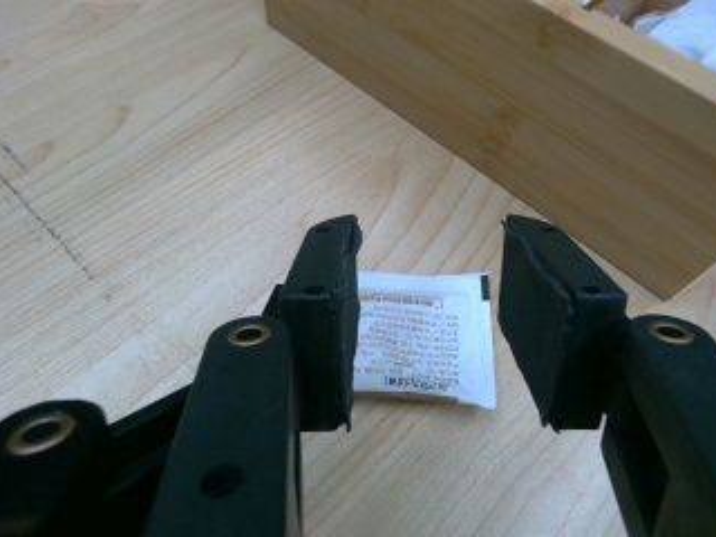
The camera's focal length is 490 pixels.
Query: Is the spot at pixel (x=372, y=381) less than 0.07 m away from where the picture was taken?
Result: Nope.
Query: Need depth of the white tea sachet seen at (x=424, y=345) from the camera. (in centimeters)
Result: 16 cm.
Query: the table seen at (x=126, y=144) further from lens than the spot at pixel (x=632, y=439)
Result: Yep.
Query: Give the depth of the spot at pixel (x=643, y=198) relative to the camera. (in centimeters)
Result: 16 cm.
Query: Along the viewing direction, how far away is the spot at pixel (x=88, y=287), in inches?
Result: 7 in.
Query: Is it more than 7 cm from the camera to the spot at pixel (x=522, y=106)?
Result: Yep.
